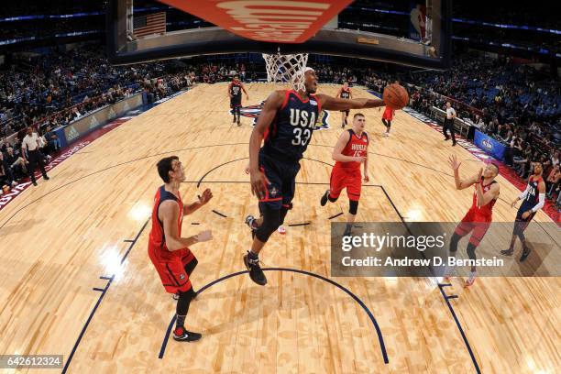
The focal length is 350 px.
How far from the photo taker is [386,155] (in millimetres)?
10719

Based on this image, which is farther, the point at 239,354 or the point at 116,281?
the point at 116,281

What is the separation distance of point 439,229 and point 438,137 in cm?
816

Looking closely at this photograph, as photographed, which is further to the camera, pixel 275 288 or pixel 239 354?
pixel 275 288

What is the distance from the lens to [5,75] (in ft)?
77.6

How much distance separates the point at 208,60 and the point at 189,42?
1478 inches

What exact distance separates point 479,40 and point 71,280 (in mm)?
39782

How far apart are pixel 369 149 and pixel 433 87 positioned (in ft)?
64.5

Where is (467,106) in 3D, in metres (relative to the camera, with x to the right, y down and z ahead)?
(8.41, -3.61, 15.62)

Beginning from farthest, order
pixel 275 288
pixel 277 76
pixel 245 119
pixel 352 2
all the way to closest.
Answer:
pixel 245 119 > pixel 277 76 > pixel 275 288 > pixel 352 2

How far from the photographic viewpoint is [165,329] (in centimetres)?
393

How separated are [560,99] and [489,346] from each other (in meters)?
23.4

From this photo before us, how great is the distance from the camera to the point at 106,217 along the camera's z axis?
6578 mm

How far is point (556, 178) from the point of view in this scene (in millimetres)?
7789

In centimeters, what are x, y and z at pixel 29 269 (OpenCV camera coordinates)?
(-370, 121, 511)

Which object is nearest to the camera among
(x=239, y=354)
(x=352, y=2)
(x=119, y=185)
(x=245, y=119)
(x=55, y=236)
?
(x=352, y=2)

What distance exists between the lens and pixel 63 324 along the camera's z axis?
4039 mm

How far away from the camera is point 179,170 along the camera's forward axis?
10.7 feet

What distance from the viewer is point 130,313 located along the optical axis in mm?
4191

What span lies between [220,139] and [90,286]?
7778 millimetres

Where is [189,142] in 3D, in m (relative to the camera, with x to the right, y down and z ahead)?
(-3.06, -1.49, 11.61)

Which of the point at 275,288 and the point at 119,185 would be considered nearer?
the point at 275,288

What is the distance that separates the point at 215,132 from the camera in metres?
12.8
